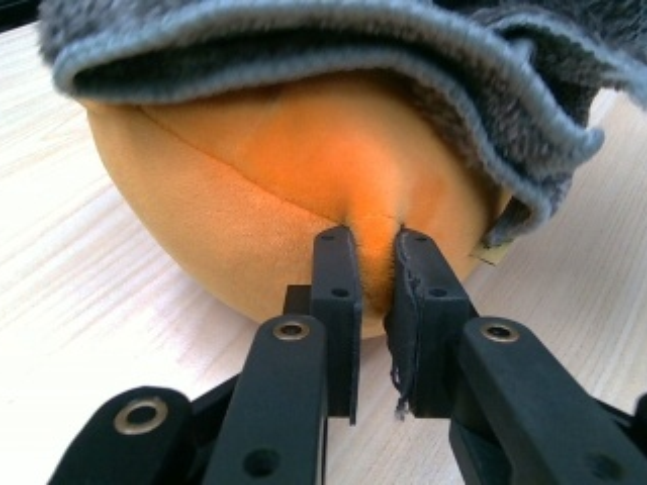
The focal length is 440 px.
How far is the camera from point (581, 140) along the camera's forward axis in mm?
94

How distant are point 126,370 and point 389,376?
94 mm

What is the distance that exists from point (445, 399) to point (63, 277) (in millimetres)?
171

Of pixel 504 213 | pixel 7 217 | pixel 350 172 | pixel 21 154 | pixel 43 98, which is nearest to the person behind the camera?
pixel 350 172

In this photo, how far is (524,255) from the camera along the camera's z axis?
0.190 metres

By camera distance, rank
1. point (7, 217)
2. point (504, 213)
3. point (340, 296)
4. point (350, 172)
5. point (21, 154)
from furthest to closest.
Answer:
point (21, 154) → point (7, 217) → point (504, 213) → point (350, 172) → point (340, 296)

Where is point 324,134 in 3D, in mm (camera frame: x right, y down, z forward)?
(0, -29, 117)

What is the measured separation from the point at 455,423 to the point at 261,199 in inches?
2.76

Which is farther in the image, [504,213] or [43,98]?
[43,98]

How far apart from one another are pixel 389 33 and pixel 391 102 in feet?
0.058

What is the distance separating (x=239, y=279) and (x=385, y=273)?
0.041m

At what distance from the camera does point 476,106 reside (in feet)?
0.329

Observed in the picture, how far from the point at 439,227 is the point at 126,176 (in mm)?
92

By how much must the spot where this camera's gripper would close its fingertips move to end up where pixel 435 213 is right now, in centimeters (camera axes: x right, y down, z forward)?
(1.8, -1.6, 0.6)

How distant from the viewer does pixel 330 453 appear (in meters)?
0.138

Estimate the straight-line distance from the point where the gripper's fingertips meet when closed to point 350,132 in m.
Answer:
0.037

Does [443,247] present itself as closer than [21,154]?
Yes

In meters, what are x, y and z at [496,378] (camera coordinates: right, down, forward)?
(0.024, 0.019, 0.060)

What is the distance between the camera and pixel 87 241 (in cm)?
20.0

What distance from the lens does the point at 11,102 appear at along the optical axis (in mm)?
283

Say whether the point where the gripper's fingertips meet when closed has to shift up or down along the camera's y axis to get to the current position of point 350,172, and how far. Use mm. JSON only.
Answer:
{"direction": "up", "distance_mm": 24}

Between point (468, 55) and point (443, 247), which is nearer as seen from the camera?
point (468, 55)

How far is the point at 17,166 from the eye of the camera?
9.34 inches

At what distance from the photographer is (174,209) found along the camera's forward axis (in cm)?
12.7

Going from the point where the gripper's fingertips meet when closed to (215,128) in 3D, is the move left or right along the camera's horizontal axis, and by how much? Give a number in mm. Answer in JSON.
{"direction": "left", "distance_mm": 40}

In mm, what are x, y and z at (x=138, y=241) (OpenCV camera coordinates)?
(-83, 0, 200)

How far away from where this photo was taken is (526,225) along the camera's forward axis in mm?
136
